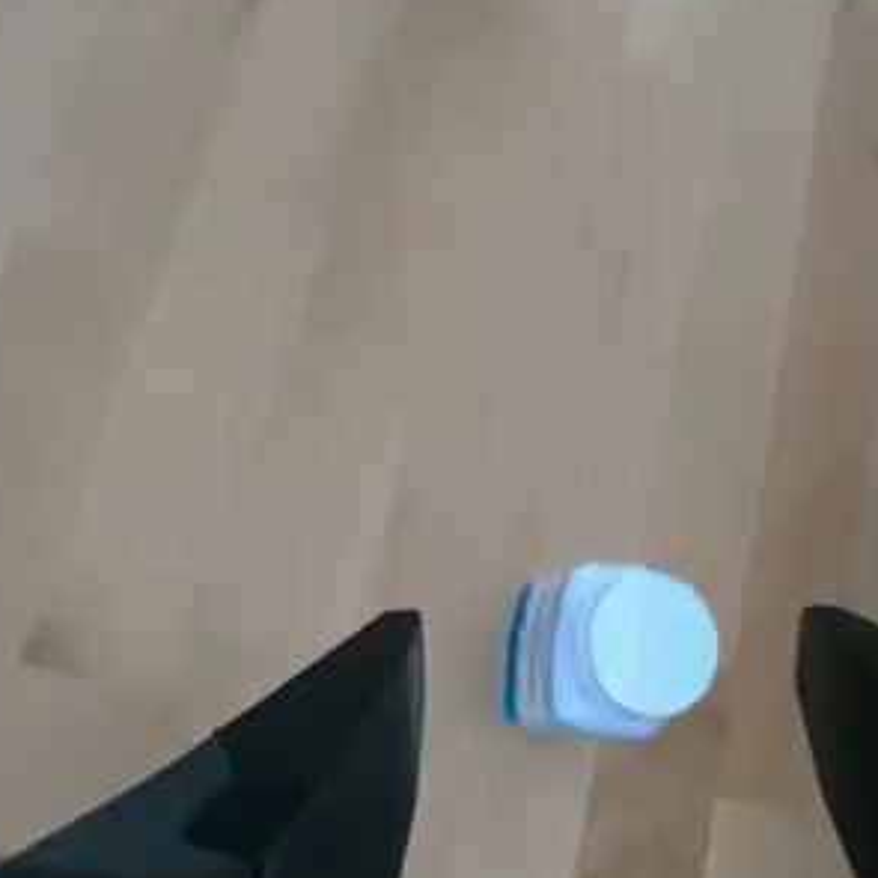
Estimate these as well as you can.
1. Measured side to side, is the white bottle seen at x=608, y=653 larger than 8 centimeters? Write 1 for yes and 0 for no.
0
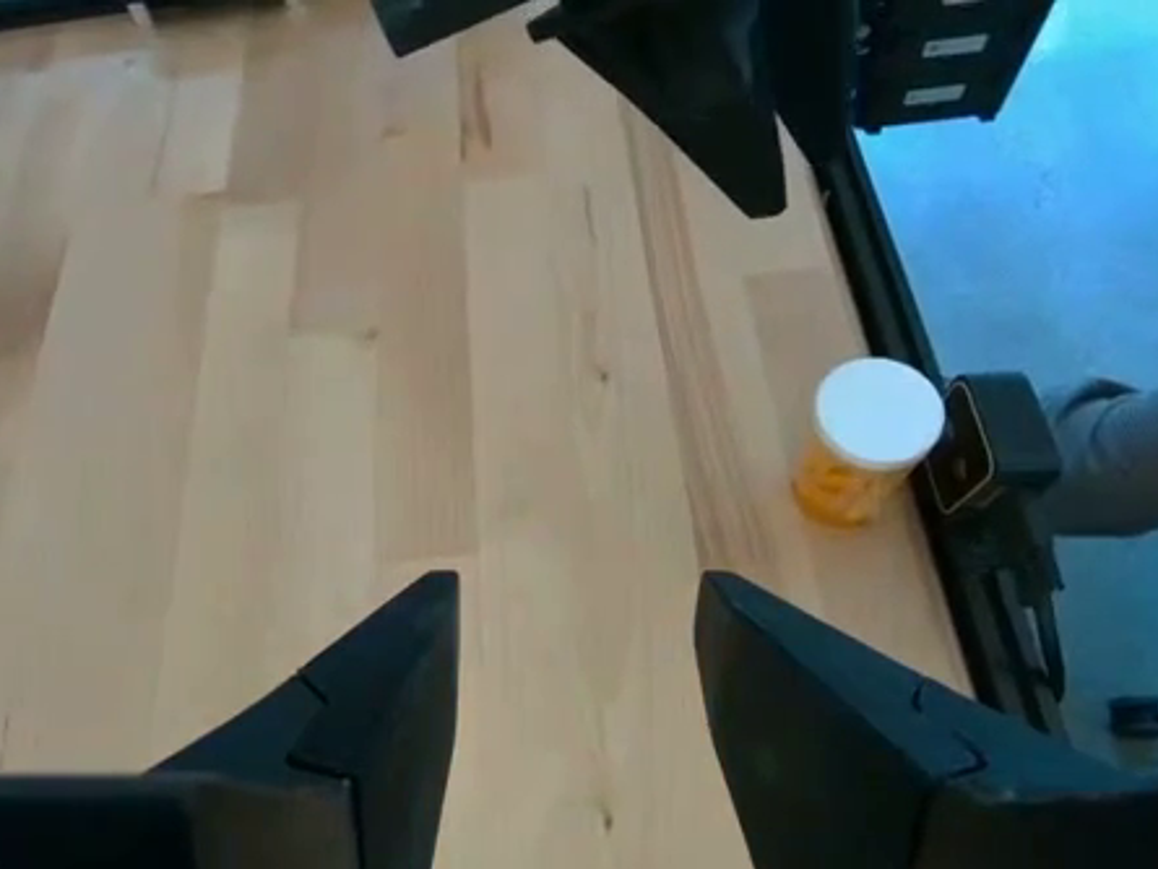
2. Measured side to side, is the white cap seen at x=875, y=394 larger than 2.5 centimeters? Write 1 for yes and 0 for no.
1
